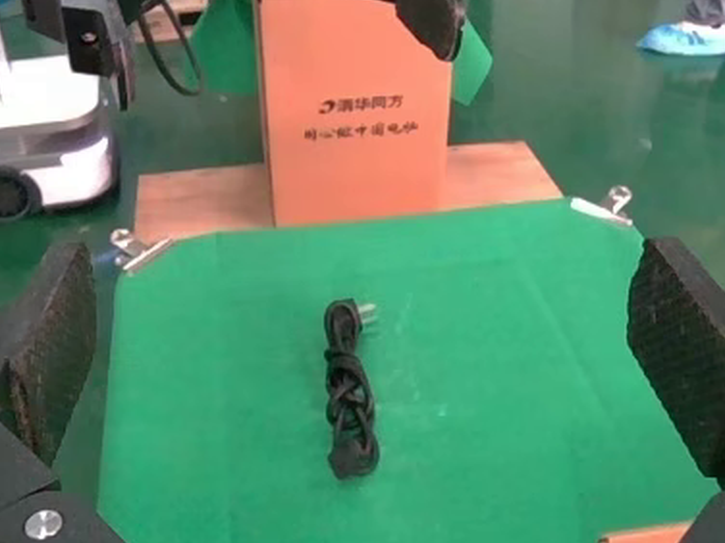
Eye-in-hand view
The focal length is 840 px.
Operator: Compared with point column 247, row 178, is point column 226, row 272 closer to the camera? Yes or no?
Robot: Yes
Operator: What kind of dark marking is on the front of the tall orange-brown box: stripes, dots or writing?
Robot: Writing
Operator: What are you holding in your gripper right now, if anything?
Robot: You aren't holding anything.
Operator: Say which is nearer to the lens: the tall cardboard carton at column 355, row 81 or point column 444, row 403.
Robot: point column 444, row 403
Operator: If you measured straight from point column 444, row 403 to the tall cardboard carton at column 355, row 81 with a ruler, what would you get? (in centimeters) Just the number.
Robot: 112
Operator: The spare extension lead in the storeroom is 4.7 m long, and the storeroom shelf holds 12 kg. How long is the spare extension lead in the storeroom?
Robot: The spare extension lead is 4.7 m long.
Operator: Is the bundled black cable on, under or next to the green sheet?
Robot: On
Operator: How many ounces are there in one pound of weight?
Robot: There are 16 ounces in one pound.
